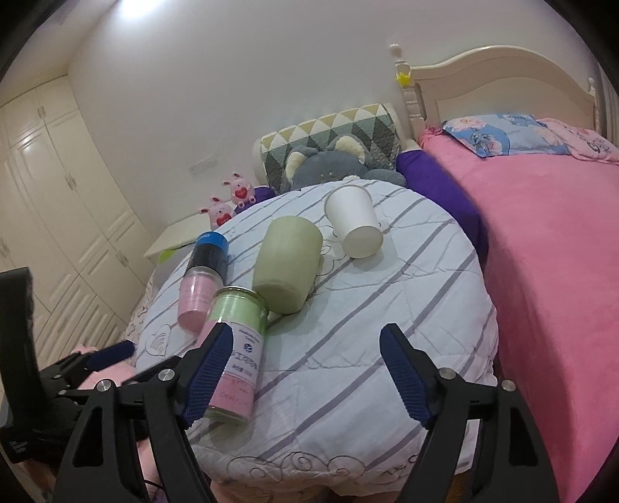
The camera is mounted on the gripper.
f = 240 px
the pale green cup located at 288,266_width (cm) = 7.3
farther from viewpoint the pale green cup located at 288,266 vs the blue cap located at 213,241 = blue cap
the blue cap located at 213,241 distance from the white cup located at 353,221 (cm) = 24.0
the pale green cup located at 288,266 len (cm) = 12.0
